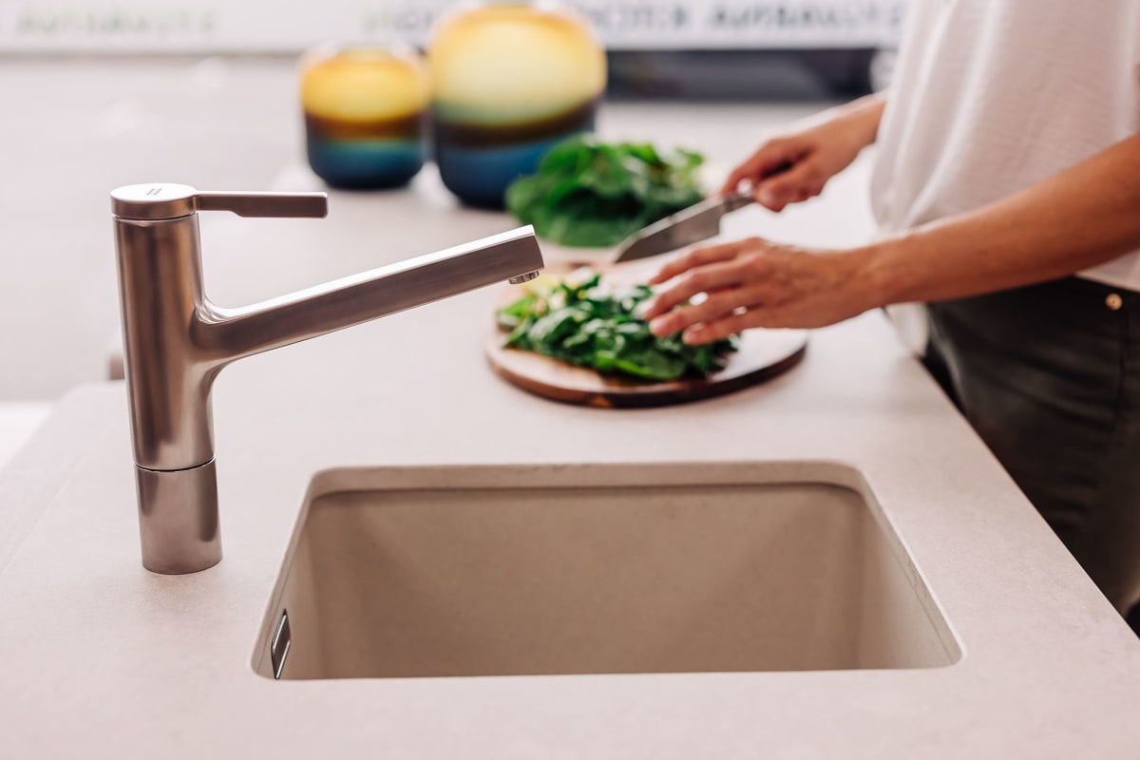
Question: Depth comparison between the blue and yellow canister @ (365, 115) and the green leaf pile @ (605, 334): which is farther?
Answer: the blue and yellow canister

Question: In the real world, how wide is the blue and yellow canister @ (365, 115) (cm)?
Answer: 15 cm

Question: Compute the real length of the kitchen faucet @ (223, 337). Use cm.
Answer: 26 cm

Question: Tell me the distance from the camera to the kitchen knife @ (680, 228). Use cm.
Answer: 155 cm

